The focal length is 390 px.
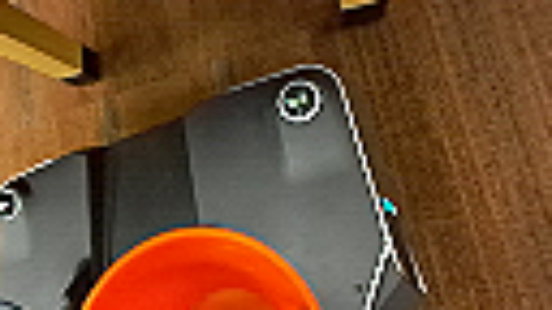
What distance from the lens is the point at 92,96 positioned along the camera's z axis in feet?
3.13

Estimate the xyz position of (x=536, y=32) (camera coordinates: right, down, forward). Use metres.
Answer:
(0.433, -0.206, 0.688)

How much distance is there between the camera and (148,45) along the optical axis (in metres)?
0.92

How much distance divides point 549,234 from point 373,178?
1.232ft

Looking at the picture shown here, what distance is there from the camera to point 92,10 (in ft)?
3.24

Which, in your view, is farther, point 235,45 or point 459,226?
point 235,45

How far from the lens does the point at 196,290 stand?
168 mm

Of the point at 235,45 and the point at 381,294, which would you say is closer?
the point at 381,294

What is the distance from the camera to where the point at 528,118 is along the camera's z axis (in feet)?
2.22

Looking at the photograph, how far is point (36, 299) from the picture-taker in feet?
1.91

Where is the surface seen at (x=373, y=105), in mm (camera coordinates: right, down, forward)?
(179, -92, 743)

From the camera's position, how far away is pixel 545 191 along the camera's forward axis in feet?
2.15

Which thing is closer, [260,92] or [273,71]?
[260,92]

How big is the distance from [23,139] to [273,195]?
871 mm

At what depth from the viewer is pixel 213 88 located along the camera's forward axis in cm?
85.1

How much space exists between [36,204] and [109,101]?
0.38 metres

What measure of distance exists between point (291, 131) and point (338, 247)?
15.4cm

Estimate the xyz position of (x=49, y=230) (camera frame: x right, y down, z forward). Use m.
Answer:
(-0.365, 0.122, 0.601)

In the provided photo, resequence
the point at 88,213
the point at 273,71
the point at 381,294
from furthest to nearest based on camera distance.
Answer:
the point at 273,71
the point at 88,213
the point at 381,294

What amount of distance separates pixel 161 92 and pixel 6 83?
1.771ft

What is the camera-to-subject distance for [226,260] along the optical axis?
15.7cm

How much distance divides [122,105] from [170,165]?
43.0 centimetres

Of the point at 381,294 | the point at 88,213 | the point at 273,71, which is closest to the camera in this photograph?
the point at 381,294
